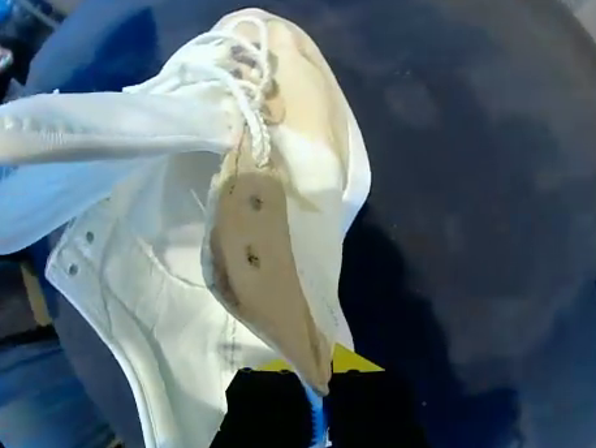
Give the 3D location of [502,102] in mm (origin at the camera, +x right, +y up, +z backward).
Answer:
(194, 124, -191)

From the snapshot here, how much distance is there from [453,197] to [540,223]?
10.1 centimetres

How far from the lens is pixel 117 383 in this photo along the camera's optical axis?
0.790 feet

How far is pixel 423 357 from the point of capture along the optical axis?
194mm

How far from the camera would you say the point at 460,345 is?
0.619ft

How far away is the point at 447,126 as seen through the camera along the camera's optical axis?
200mm

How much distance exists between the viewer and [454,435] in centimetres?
18.0

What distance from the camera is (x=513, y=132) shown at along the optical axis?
18.9 cm

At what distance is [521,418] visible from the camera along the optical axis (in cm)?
16.6

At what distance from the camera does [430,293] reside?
0.20 meters

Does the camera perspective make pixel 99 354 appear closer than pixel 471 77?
No

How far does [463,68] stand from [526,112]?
0.258 ft

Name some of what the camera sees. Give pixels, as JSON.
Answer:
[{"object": "shoe", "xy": [173, 236]}]

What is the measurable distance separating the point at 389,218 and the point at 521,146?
155mm

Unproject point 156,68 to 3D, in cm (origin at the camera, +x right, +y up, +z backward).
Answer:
(-16.8, 18.3, -25.3)

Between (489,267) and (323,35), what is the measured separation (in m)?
0.26

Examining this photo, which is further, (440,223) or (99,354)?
(99,354)
